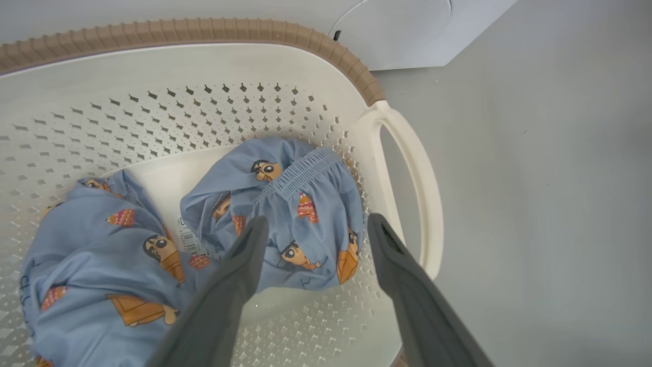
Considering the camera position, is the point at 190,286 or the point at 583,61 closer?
the point at 190,286

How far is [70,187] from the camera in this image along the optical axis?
0.194 metres

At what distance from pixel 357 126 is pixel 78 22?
0.170m

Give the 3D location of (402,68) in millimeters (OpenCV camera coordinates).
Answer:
(94, -136, 306)

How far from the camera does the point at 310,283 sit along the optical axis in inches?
7.84

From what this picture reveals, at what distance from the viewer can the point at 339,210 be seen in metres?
0.162

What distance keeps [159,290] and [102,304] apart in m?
0.032

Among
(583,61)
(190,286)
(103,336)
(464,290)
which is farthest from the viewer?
(583,61)

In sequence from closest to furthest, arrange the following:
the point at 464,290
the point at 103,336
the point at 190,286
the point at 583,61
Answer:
the point at 103,336 → the point at 190,286 → the point at 464,290 → the point at 583,61

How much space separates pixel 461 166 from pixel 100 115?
0.349 m

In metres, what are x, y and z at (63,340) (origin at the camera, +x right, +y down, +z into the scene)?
(-0.146, 0.089, 0.127)

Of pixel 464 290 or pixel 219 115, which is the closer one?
pixel 219 115

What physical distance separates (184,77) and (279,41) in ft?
0.217

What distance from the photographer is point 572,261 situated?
0.312m

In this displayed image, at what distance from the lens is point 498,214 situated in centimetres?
30.2

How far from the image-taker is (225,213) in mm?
210

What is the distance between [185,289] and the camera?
18.5cm

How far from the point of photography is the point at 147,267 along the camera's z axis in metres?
0.170

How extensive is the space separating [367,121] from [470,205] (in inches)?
8.52

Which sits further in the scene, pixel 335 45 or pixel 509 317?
pixel 509 317

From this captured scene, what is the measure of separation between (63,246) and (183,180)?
0.332 ft

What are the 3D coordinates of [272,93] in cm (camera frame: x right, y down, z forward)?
(-3.8, -6.1, 17.8)

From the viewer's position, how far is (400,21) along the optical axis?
0.196m
